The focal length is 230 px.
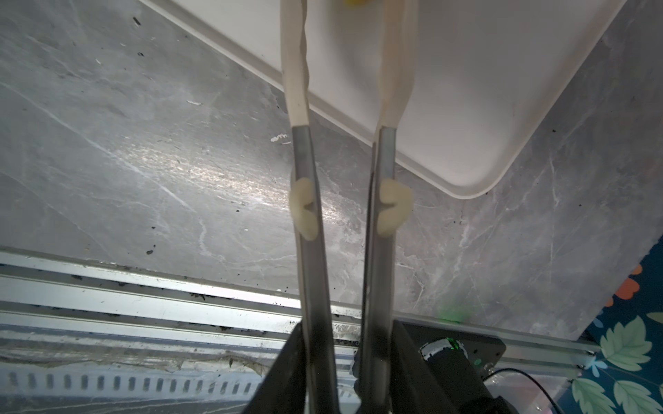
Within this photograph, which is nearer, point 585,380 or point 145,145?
point 145,145

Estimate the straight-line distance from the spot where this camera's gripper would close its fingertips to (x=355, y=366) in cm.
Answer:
19.1

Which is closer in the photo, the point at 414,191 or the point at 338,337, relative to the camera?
the point at 414,191

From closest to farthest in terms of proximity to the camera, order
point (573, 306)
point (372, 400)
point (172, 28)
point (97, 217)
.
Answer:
point (372, 400)
point (172, 28)
point (97, 217)
point (573, 306)

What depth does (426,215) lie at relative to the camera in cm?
21.5

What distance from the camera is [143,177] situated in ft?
0.510

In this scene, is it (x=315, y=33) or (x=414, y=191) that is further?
(x=414, y=191)

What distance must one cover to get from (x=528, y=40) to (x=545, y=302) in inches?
11.78

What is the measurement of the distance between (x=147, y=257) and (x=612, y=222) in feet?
1.568

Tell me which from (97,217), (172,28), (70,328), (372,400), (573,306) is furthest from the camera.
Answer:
(573,306)

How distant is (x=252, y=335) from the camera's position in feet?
0.728

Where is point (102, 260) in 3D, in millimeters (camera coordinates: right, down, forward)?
(-178, 41, 169)

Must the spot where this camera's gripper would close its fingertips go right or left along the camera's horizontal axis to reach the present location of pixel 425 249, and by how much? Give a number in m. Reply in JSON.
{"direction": "right", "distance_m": 0.079}

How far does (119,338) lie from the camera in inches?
7.44

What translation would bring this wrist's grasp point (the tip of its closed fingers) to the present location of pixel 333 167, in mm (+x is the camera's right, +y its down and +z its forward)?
(-9, -74, 86)

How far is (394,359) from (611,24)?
0.292 meters

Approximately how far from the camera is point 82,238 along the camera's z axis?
161mm

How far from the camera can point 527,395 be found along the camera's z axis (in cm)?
37.3

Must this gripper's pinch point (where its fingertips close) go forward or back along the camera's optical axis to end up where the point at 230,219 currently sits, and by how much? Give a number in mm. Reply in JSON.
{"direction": "forward", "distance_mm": 84}

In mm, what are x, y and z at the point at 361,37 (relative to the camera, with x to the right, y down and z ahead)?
(9, -98, 150)

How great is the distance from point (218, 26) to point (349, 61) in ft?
0.260

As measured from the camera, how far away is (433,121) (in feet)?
0.593

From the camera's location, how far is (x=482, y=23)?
0.162m

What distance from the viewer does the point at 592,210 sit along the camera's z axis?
26.1 cm

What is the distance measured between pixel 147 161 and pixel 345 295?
0.188 meters

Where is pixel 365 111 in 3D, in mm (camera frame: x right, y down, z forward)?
(14, -59, 167)

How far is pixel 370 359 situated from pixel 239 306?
17.5 centimetres
